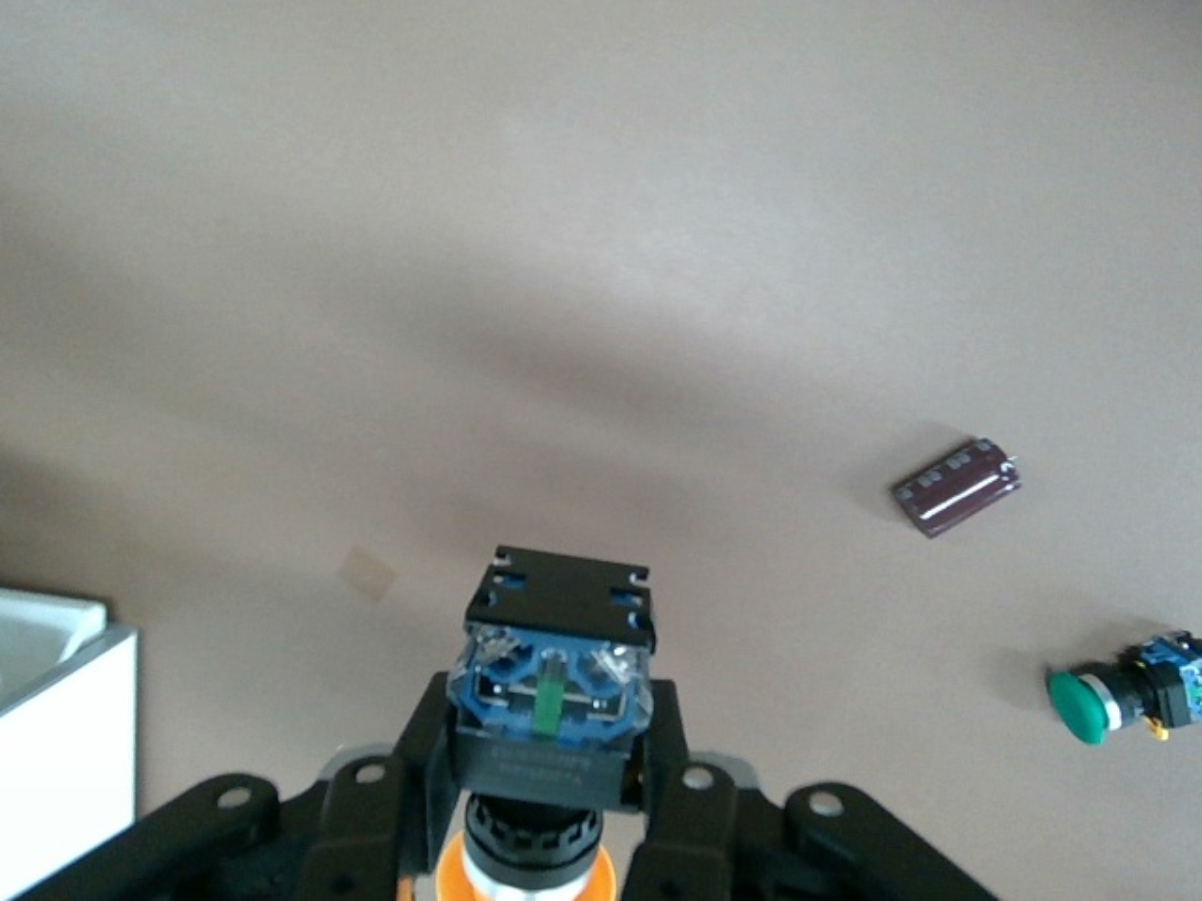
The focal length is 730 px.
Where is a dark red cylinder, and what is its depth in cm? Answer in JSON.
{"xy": [958, 487], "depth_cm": 35.4}
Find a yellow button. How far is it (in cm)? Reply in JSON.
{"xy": [554, 704], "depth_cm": 12.9}
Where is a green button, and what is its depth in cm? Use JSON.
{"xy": [1110, 697], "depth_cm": 37.2}
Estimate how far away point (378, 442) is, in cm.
39.1
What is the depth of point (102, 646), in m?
0.40
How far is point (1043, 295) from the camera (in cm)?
35.2
